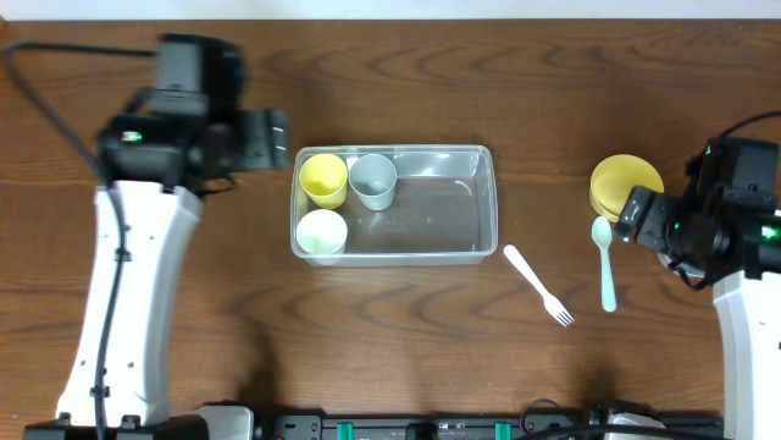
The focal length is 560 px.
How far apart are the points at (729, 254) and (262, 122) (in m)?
0.47
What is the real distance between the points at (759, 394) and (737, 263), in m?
0.10
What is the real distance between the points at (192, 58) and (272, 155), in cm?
16.3
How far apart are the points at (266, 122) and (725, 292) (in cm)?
47.1
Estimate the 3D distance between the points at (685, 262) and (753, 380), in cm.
23.7
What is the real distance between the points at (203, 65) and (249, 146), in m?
0.13
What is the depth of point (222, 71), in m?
0.52
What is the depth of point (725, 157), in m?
0.54
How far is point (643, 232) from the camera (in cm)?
64.7
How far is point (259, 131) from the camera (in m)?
0.61
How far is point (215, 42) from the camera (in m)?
0.50
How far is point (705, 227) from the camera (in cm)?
49.3
